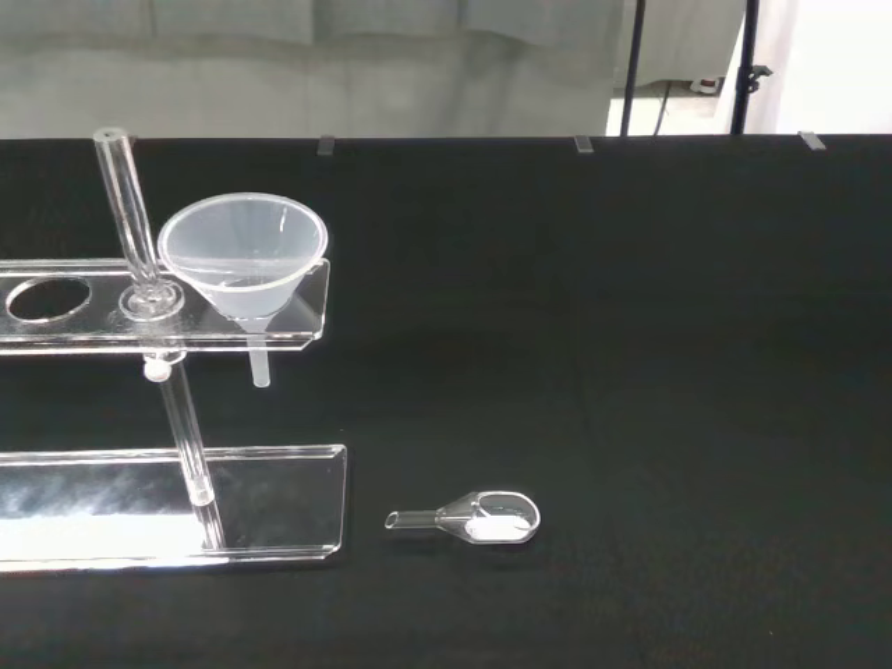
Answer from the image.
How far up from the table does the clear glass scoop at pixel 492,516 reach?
roughly 0.7 in
